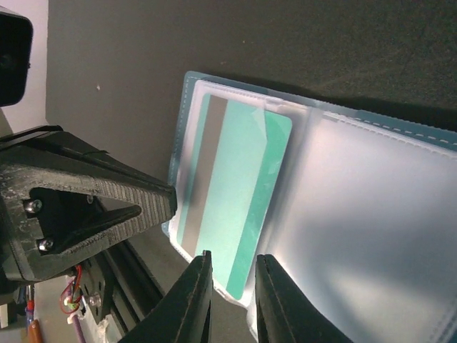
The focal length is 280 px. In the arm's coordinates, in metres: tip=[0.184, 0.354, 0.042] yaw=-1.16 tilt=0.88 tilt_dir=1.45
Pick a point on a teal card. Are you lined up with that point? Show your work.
Teal card: at (241, 138)
Where the gripper would land if lowered straight down: (274, 254)
Offset right in the image ≈ -0.017 m
Offset up in the image ≈ 0.047 m
Image right, in the arm's axes = (cos(yaw), sin(yaw)) = (cos(-1.16), sin(-1.16)) = (0.399, -0.917)
Image up, in the arm's axes = (-sin(yaw), cos(yaw)) = (0.917, 0.399)
Move = offset right × image right + offset up × image up = -0.017 × (0.399, -0.917) + 0.047 × (0.917, 0.399) = (0.036, 0.034) m
New position = tip + move = (0.184, 0.354) + (0.036, 0.034) = (0.220, 0.388) m
Distance to move = √(0.036² + 0.034²) = 0.050 m
Lined up (within 0.02 m)? 0.050 ≥ 0.02, so no
